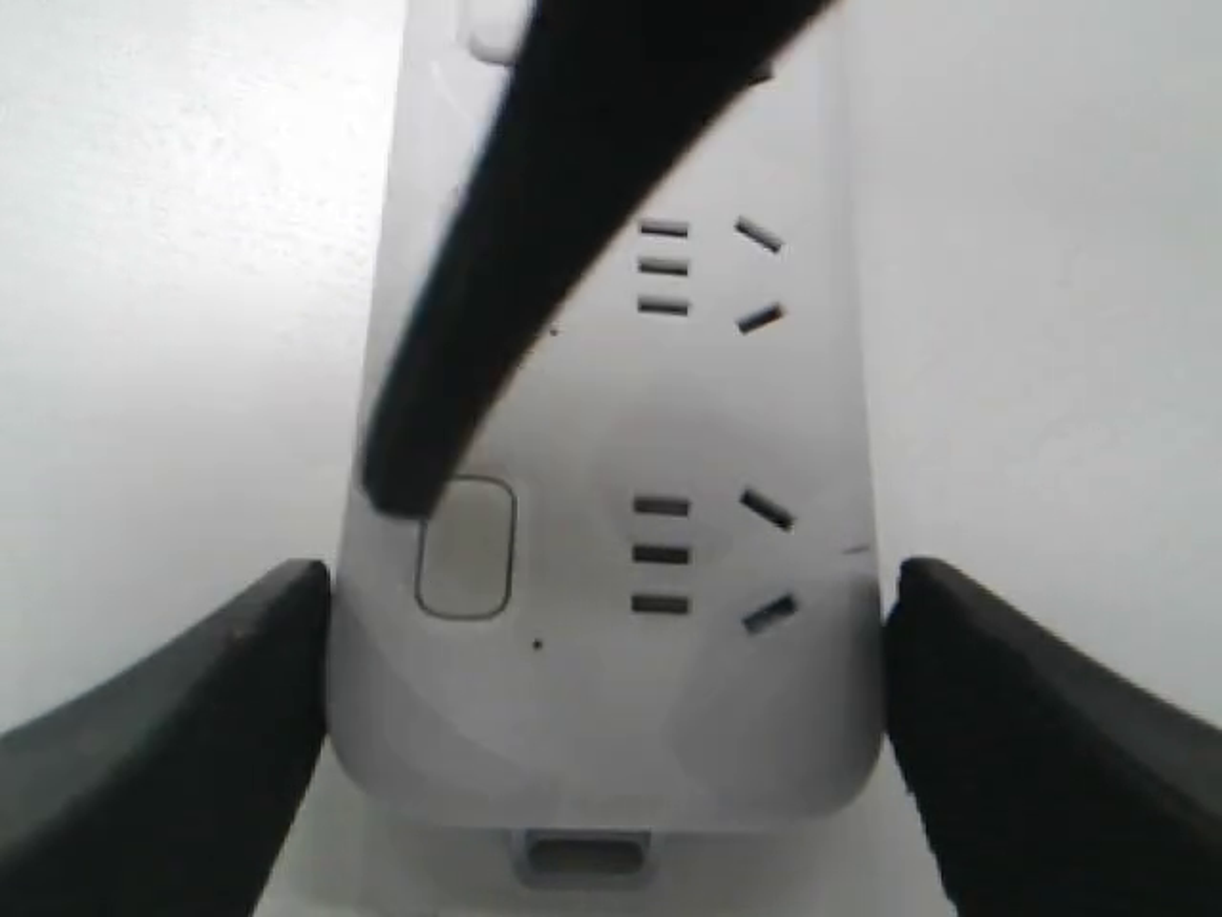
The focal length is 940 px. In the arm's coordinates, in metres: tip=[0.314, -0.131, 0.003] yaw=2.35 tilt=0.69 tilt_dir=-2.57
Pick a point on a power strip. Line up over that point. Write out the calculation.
Power strip: pixel (611, 688)
Where the gripper would land: (620, 666)
Gap right in the picture ≈ -0.001 m
Gap up in the picture ≈ -0.003 m
Picture right, in the arm's axes = (cos(yaw), sin(yaw)) = (cos(2.35), sin(2.35)) = (-0.703, 0.711)
Picture up, in the arm's axes = (-sin(yaw), cos(yaw)) = (-0.711, -0.703)
Move = gap right × picture right + gap up × picture up = -0.001 × (-0.703, 0.711) + (-0.003) × (-0.711, -0.703) = (0.003, 0.001) m
Goal = tip + move = (0.314, -0.131) + (0.003, 0.001) = (0.317, -0.130) m
Length of the move = √(0.003² + 0.001²) = 0.003 m
Lined up before moving (within 0.02 m)? 0.003 < 0.02, so yes
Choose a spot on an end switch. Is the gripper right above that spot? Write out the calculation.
End switch: pixel (463, 551)
Where the gripper would land: (620, 666)
Gap right in the picture ≈ -0.020 m
Gap up in the picture ≈ 0.013 m
Picture right, in the arm's axes = (cos(yaw), sin(yaw)) = (cos(2.35), sin(2.35)) = (-0.703, 0.711)
Picture up, in the arm's axes = (-sin(yaw), cos(yaw)) = (-0.711, -0.703)
Move = gap right × picture right + gap up × picture up = -0.020 × (-0.703, 0.711) + 0.013 × (-0.711, -0.703) = (0.005, -0.023) m
Goal = tip + move = (0.314, -0.131) + (0.005, -0.023) = (0.319, -0.154) m
Length of the move = √(0.005² + (-0.023)²) = 0.024 m
Lined up (within 0.02 m)? 0.024 ≥ 0.02, so no
